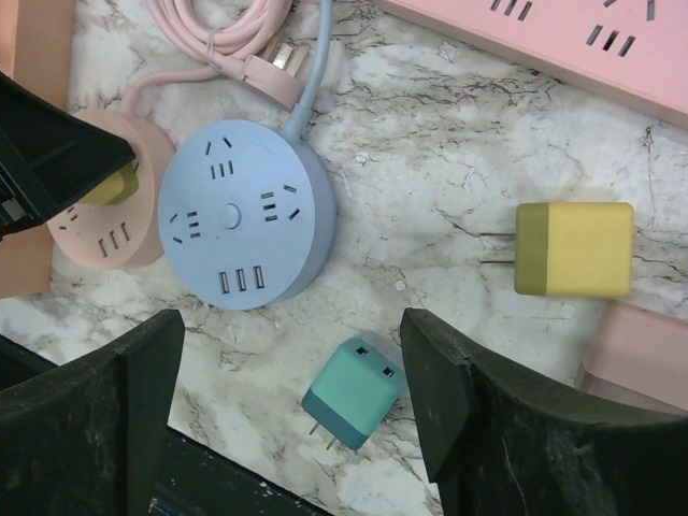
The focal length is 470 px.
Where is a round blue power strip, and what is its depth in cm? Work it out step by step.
Pixel: (245, 215)
Edges: (247, 120), (247, 309)
Size in pixels = 309 − 120 = 189 px
Real size ≈ 10.4 cm
Depth = focal length × real size / size in pixels = 470 × 10.4 / 189 = 25.9 cm
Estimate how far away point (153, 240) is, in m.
0.302
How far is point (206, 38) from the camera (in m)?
0.276
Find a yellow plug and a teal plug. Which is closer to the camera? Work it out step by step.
Yellow plug: at (574, 247), depth ≈ 19.5 cm
Teal plug: at (353, 392), depth ≈ 24.5 cm
Depths: 19.5 < 24.5
Closer: yellow plug
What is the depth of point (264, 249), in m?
0.257
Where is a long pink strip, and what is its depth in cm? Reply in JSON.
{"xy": [607, 44], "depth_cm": 18.3}
